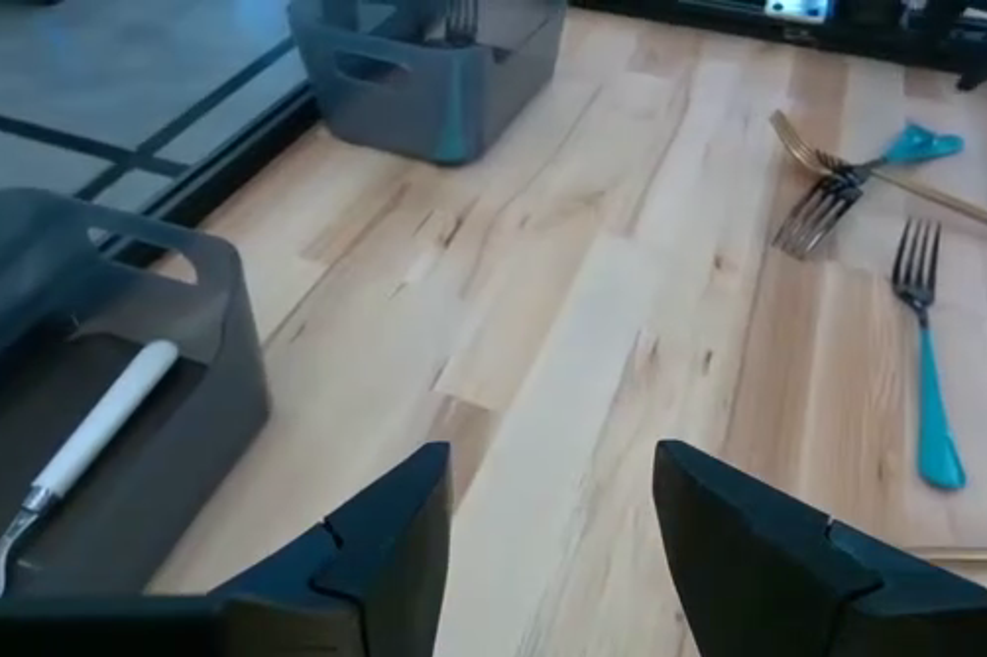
In the camera's view, which way would the turquoise-handled fork at (915, 264) need to slide to line up with the white handle at (146, 370): right or left? Answer: Left.
From the camera's view, the space between the turquoise-handled fork at (915, 264) and the white handle at (146, 370) lies on which side of the white handle at (146, 370), left or right? Answer: Right.
Printing this photo line by line beginning at the top, would the white handle at (146, 370) start printing later than the turquoise-handled fork at (915, 264)? Answer: Yes.
